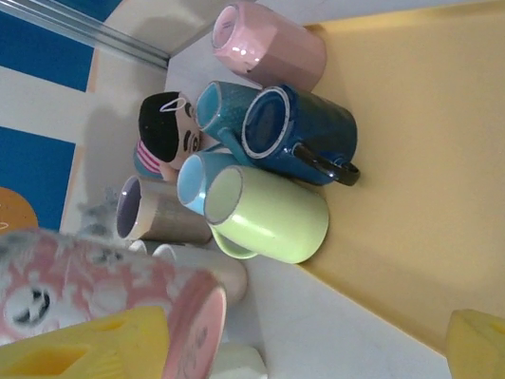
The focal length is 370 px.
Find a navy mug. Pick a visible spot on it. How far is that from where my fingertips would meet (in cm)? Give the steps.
Where the fingertips would meet: at (307, 325), depth ≈ 9.4 cm
Navy mug: at (298, 135), depth ≈ 33.0 cm
Forward = object depth - fingertip depth = 33.0 - 9.4 = 23.6 cm
Right of the fingertips ≈ -0.4 cm
Down from the fingertips ≈ -8.3 cm
Straight-line distance = sqrt(forward^2 + right^2 + down^2) = sqrt(23.6^2 + (-0.4)^2 + (-8.3)^2) = 25.0 cm
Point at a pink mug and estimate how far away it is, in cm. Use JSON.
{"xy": [39, 287], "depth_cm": 17.2}
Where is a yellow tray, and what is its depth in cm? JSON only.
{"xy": [477, 101], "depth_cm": 29.2}
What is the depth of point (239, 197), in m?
0.319
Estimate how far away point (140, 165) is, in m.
0.640
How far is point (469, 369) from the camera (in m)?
0.082
